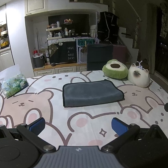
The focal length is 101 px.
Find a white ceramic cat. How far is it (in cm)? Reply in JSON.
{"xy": [139, 76], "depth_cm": 54.0}
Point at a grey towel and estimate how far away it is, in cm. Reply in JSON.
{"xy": [91, 92], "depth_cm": 51.3}
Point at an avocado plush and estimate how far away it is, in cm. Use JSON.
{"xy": [115, 69], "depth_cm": 60.0}
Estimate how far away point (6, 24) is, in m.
1.320
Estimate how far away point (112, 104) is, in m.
0.458
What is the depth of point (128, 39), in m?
1.900
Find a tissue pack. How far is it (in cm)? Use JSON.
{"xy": [14, 84], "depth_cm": 52.8}
